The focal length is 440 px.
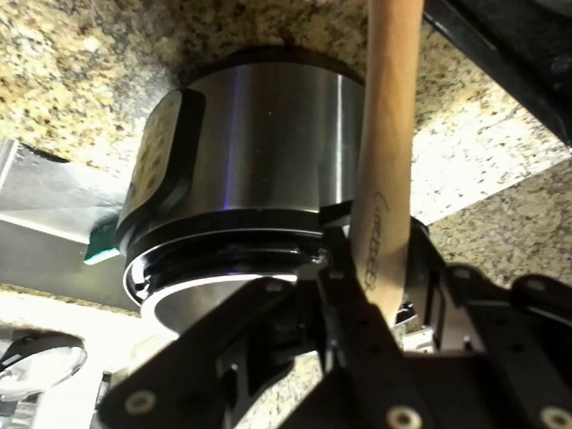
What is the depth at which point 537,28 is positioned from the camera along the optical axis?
0.295 m

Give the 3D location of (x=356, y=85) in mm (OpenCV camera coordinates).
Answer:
(57, -105, 353)

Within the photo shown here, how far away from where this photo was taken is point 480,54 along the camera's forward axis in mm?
303

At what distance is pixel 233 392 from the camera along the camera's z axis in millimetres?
100

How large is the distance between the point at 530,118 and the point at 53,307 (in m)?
0.978

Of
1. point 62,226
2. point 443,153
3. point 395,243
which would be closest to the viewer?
point 395,243

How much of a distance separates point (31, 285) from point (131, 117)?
646 millimetres

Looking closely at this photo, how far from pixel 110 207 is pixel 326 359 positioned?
0.878 m

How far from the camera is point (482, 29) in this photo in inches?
11.53

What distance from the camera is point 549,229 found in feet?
1.574

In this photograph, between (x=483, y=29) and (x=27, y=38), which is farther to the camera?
(x=27, y=38)

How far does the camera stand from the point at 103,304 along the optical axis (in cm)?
98.9

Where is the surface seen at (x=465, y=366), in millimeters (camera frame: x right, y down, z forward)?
(38, 32, 92)

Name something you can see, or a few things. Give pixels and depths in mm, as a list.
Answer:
- wooden spatula (391,120): 157 mm

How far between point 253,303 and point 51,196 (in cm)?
88.4

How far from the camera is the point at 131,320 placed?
3.403 ft

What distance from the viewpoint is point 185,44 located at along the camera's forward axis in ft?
1.238
